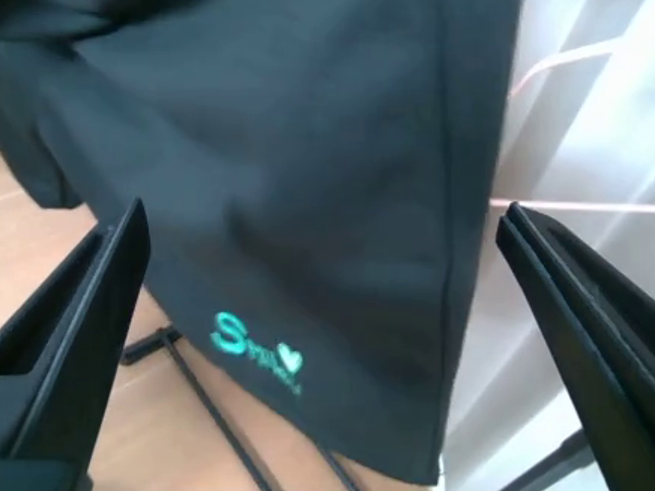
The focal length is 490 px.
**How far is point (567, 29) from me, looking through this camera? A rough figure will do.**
22 inches

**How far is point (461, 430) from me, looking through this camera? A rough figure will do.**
42 inches

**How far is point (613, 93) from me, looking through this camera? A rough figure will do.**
22 inches

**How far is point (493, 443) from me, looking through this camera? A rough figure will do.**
38 inches

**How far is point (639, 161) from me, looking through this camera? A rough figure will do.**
23 inches

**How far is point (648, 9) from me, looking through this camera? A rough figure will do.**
20 inches

